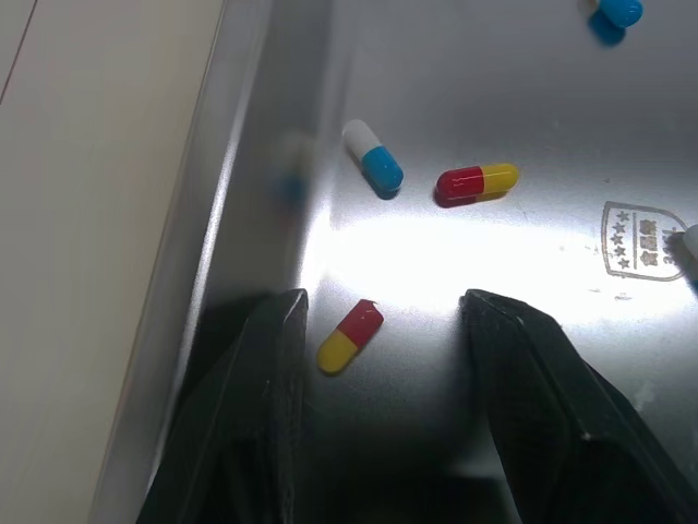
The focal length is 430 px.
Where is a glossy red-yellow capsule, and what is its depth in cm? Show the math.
Pixel: (466, 182)
Endpoints: (437, 187), (517, 175)
Size in the image = sqrt((517 - 437)^2 + (187 - 175)^2) = 81 px
Actual size ≈ 2.0 cm
Distance = focal length * actual size / size in the image = 430 * 2.0 / 81 = 10.6 cm
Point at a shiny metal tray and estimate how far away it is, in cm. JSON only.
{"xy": [464, 82], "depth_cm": 11.9}
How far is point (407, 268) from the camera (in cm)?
10.5
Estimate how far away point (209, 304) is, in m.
0.07
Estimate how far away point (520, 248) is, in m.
0.11
